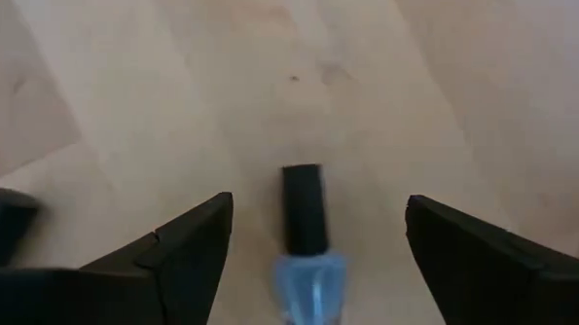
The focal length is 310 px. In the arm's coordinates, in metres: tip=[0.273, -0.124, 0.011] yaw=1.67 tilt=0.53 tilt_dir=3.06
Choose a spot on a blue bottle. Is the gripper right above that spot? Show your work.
Blue bottle: pixel (307, 257)
Spot straight below the gripper: (312, 204)
Error right in the image ≈ -0.002 m
Error up in the image ≈ -0.019 m
Image right, in the arm's axes = (cos(yaw), sin(yaw)) = (cos(1.67), sin(1.67)) = (-0.099, 0.995)
Image up, in the arm's axes = (-sin(yaw), cos(yaw)) = (-0.995, -0.099)
Move = error right × image right + error up × image up = -0.002 × (-0.099, 0.995) + (-0.019) × (-0.995, -0.099) = (0.019, 0.000) m
Goal = tip + move = (0.273, -0.124) + (0.019, 0.000) = (0.292, -0.124) m
Length of the move = √(0.019² + 0.000²) = 0.019 m
Lined up (within 0.02 m)? 0.019 < 0.02, so yes
